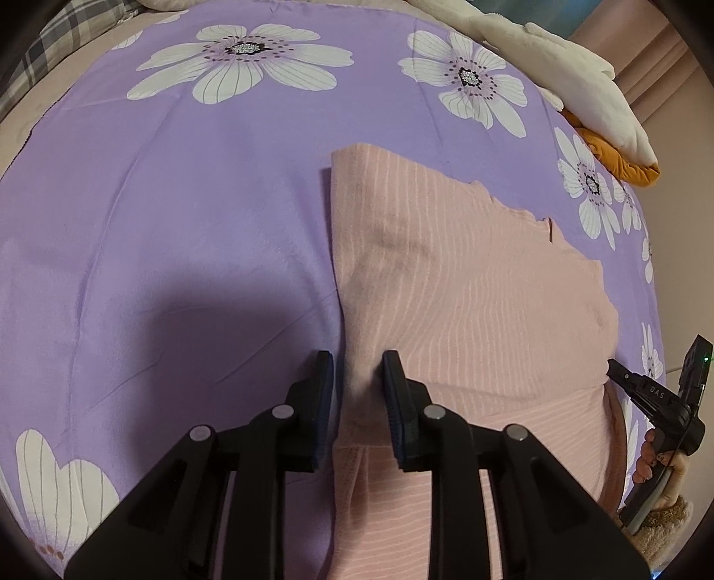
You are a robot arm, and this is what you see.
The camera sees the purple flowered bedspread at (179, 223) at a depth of 11.5 cm.
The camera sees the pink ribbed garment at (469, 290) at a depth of 14.8 cm.
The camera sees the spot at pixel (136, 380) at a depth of 8.5 cm.
